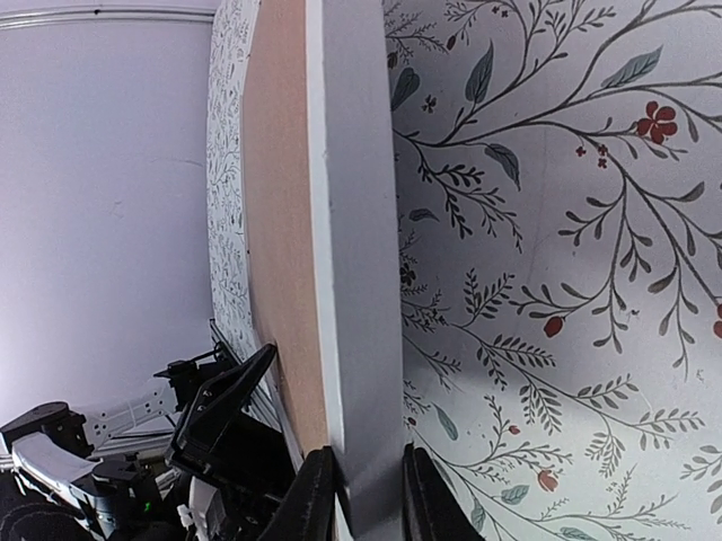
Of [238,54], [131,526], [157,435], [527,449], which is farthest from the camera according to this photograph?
[157,435]

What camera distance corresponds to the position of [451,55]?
179 millimetres

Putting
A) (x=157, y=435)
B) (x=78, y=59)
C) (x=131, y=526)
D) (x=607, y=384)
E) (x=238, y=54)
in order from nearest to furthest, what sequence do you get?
(x=607, y=384) < (x=131, y=526) < (x=238, y=54) < (x=78, y=59) < (x=157, y=435)

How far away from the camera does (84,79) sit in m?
0.611

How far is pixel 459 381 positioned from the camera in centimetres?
20.5

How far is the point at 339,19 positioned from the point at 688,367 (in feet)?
0.509

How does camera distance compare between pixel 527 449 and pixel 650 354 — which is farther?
pixel 527 449

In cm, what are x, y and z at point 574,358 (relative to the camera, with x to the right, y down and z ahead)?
(9.0, 3.8, 14.3)

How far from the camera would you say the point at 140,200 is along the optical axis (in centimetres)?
73.7

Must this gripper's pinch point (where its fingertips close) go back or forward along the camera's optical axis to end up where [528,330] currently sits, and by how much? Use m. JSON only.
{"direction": "forward", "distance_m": 0.070}

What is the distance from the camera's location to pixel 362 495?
0.266ft

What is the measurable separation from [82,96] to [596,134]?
2.983 ft

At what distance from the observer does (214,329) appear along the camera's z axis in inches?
32.59

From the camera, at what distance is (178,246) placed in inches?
31.59

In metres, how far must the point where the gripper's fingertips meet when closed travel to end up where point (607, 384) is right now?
0.104

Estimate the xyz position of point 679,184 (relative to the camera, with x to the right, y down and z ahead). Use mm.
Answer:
(109, -29, 99)

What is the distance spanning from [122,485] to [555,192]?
1.148 ft

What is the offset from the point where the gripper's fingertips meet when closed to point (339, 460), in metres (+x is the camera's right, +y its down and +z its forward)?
(-0.007, -0.008, -0.012)

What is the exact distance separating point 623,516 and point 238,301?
1.890ft

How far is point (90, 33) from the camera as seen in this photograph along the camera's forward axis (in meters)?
0.590

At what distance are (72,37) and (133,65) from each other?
172mm

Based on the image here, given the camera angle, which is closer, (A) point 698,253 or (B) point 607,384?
(A) point 698,253

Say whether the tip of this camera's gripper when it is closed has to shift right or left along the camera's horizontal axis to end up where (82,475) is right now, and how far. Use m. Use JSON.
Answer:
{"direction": "left", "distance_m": 0.253}

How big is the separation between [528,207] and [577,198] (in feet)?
0.080

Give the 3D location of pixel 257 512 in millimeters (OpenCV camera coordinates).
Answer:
(-75, 172, 228)

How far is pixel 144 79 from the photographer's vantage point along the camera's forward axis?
68.8 cm

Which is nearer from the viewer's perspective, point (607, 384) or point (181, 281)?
point (607, 384)
